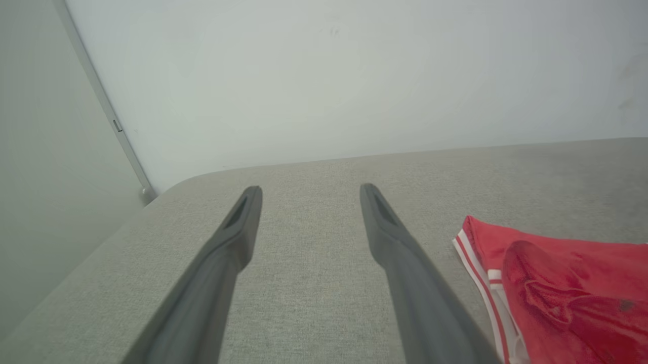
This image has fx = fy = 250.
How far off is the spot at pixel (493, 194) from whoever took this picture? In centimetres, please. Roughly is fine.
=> The spot at pixel (493, 194) sits about 33 cm away.
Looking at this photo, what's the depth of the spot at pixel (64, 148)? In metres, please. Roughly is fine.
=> Maybe 0.58 m.
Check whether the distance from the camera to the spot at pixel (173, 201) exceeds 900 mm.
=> No
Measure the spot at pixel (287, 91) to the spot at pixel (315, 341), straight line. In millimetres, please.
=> approx 585 mm
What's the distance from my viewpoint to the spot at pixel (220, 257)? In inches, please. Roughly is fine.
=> It's about 3 in away.
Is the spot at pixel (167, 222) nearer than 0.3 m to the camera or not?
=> No
